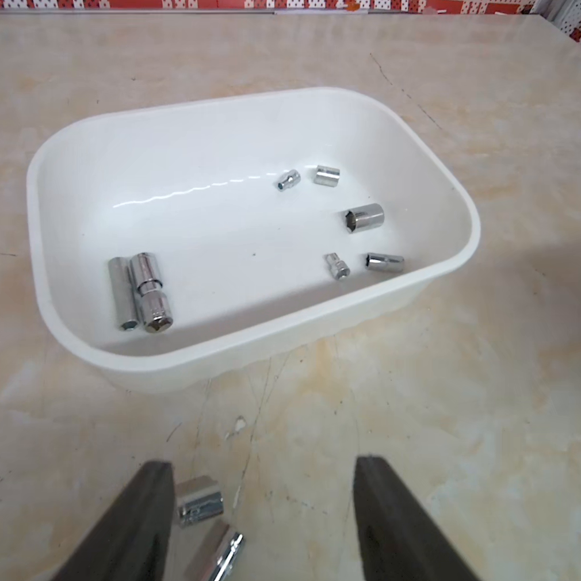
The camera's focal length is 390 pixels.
1. To place a caption next to the short socket at (361, 218) inside the gap between the short socket at (361, 218) and the gripper, should it sit to the left or right of the short socket at (361, 218)?
Left.
2. On a round trip from its current spot to the short socket at (361, 218) and back, does the gripper's return leg head left in the camera view?
Yes.
